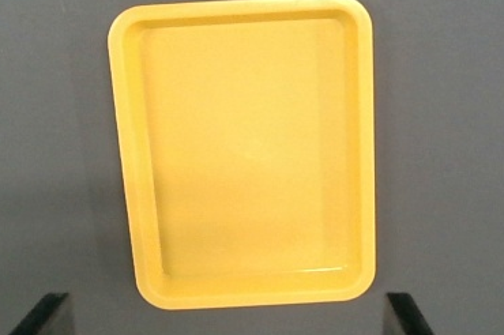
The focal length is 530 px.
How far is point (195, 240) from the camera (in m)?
0.603
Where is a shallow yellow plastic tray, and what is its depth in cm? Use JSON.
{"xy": [244, 96], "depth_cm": 56.8}
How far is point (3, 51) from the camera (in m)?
0.563
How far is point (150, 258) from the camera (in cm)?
59.2
